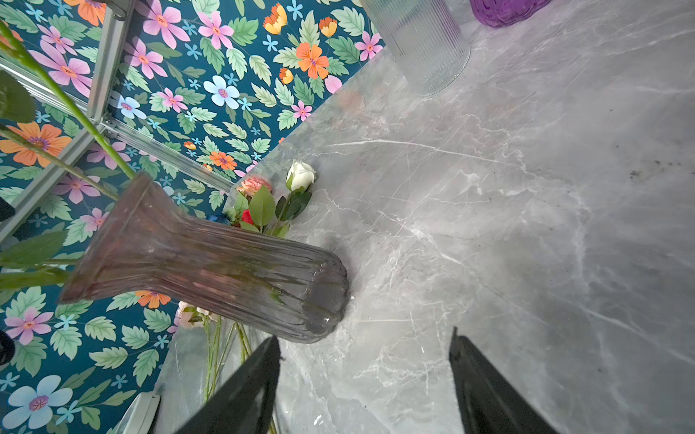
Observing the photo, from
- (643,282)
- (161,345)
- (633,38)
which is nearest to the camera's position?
(643,282)

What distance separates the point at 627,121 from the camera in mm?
174

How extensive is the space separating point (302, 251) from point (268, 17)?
0.510 metres

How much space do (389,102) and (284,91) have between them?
368 mm

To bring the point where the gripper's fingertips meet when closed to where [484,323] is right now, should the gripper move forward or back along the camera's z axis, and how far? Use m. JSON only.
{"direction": "forward", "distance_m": 0.086}

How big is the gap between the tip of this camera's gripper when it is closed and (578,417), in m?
0.136

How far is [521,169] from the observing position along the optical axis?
0.210 m

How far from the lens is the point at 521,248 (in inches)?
7.29

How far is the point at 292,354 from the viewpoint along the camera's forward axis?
0.307m

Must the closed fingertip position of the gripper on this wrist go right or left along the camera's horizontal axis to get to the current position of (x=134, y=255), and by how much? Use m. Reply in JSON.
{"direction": "left", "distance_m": 0.156}

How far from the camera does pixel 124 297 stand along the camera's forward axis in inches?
25.88

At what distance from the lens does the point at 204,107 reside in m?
0.688

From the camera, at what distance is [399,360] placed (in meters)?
0.212

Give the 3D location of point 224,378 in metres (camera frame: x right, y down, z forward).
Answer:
(-0.223, 0.254, 0.389)

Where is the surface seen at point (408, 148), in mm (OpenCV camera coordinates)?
(60, -76, 322)

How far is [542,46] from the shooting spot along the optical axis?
24.9cm

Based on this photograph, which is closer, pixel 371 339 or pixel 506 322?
pixel 506 322

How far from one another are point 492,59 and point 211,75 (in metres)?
0.645

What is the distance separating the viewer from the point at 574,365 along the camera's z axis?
0.142m

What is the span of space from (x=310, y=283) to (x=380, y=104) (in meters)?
0.304

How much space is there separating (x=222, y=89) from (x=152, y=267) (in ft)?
2.028

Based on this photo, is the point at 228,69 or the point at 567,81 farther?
the point at 228,69

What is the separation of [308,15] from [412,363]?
0.604 metres

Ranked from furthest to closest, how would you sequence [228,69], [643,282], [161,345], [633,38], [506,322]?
[161,345] > [228,69] > [633,38] > [506,322] > [643,282]

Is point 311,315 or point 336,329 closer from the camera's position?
point 311,315

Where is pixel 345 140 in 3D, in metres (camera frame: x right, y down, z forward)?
(-0.032, -0.119, 0.448)

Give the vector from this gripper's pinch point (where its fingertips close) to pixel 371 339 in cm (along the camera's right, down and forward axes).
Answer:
(0.9, 6.9, 14.5)
